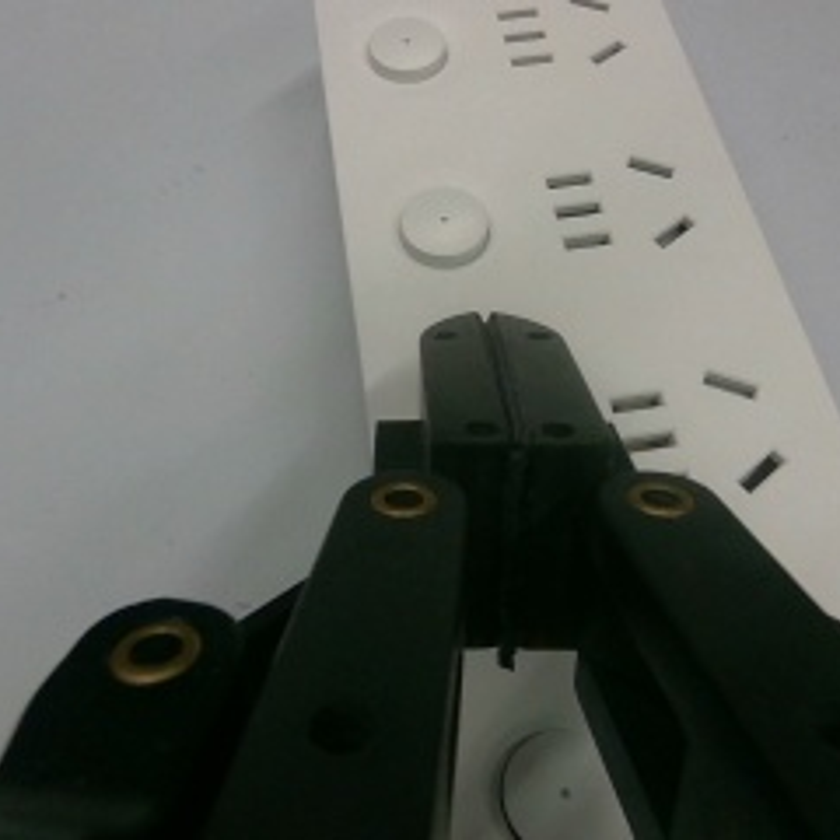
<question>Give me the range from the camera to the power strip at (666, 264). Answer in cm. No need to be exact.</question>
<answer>12 centimeters</answer>
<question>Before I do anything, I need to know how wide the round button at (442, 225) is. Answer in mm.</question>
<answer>14 millimeters</answer>
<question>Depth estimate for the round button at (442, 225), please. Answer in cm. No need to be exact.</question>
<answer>13 centimeters</answer>
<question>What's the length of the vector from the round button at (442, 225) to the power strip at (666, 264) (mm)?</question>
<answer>37 millimeters</answer>
